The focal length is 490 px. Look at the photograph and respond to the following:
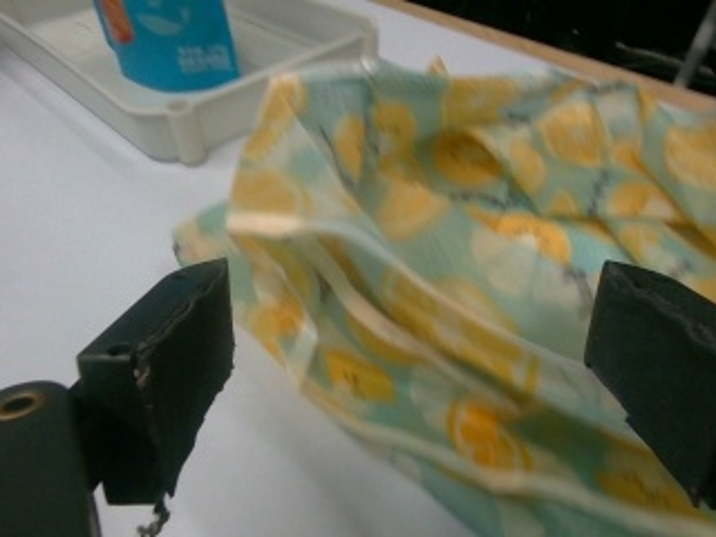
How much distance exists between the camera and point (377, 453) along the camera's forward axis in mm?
178

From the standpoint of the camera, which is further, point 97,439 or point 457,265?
point 457,265

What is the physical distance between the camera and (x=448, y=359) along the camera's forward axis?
0.15m

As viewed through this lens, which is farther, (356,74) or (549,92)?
(549,92)

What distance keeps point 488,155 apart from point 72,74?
28.9cm

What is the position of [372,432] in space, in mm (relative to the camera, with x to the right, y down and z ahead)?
(5, 61, 179)

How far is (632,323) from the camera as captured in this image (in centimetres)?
8.2

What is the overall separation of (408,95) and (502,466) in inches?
6.55

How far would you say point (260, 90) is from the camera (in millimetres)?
318

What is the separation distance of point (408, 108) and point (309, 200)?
0.11m

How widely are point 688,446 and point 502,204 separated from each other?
20.7 centimetres

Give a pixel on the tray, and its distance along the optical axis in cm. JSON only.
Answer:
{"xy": [191, 124], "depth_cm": 28.9}

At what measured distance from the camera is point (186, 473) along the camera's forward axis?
0.566 feet

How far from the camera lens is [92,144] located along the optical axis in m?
0.33

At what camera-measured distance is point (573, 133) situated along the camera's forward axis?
0.878 feet

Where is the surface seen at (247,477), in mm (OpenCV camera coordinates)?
(-39, 74, 172)

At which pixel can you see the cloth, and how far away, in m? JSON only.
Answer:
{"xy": [513, 278], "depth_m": 0.134}

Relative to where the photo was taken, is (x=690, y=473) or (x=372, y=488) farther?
(x=372, y=488)

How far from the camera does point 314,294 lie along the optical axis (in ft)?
0.56
